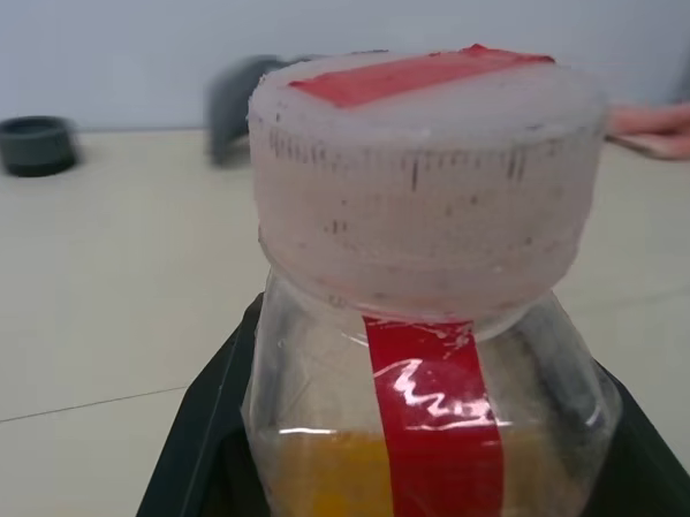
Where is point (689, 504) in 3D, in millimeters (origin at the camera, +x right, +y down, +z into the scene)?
(44, 31, 57)

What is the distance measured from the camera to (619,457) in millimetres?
64

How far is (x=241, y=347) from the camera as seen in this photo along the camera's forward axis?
0.234 feet

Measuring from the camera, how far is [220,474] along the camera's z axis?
5.9 cm

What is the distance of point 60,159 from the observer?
0.374 m

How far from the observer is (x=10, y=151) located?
36.5cm

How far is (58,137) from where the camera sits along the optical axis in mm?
368

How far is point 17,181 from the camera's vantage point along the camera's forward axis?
370 mm

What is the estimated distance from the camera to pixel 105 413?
19.8cm

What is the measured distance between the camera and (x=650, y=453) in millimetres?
62
